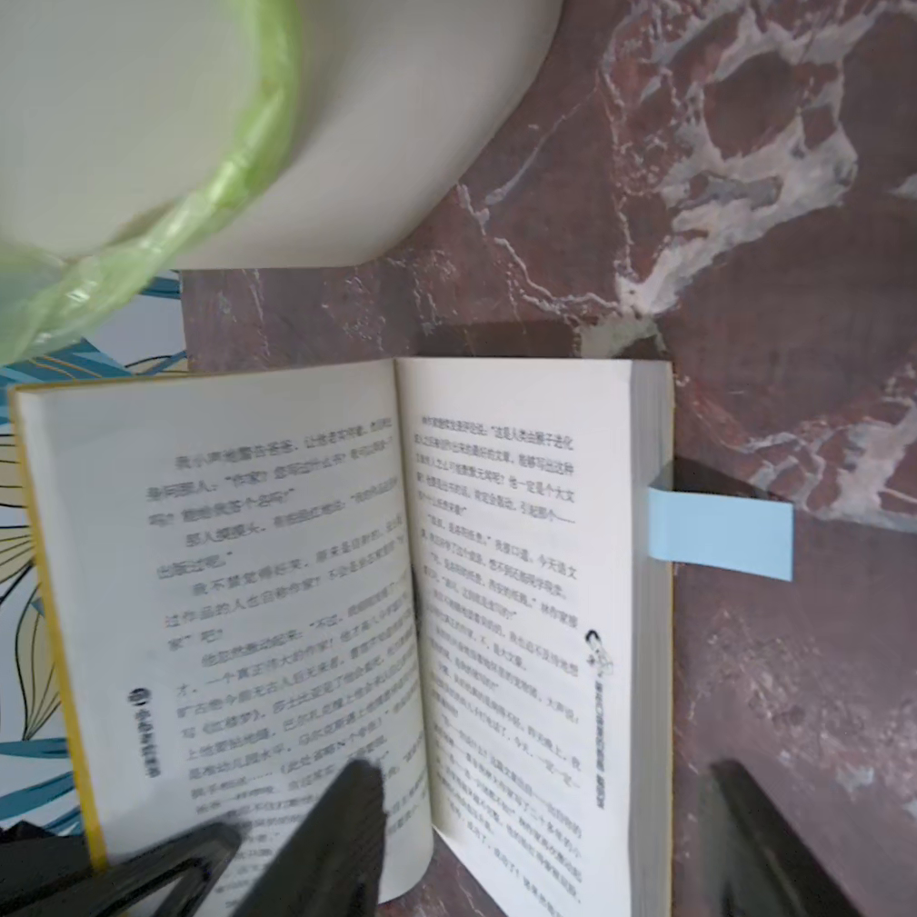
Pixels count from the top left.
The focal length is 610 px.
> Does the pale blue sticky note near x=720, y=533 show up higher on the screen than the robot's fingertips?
Yes.
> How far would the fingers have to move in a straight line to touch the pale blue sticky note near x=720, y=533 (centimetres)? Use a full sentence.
Measured at the fingertips, my distance to the pale blue sticky note near x=720, y=533 is 9.0 cm.
